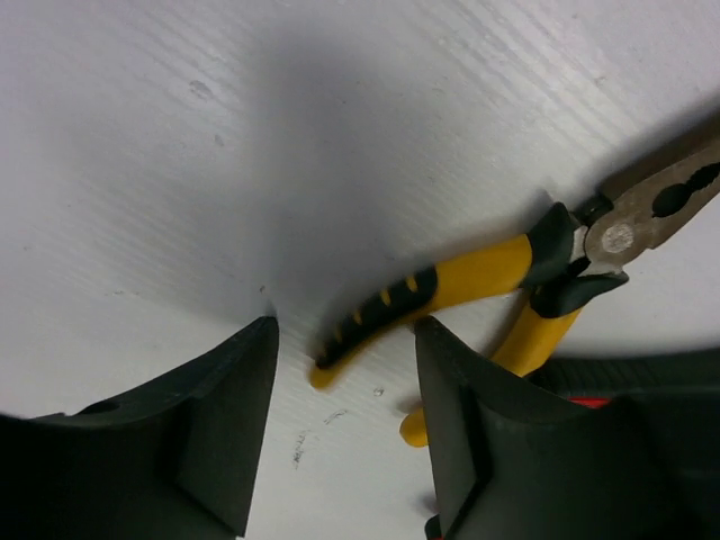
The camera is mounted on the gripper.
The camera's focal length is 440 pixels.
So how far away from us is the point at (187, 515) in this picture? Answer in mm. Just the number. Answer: 78
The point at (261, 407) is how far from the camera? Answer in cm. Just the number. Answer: 13.0
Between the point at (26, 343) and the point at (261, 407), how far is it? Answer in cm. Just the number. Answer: 9.3
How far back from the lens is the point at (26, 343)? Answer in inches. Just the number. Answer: 6.0
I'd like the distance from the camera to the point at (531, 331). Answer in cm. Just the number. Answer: 14.2
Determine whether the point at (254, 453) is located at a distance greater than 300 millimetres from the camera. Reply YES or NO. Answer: NO
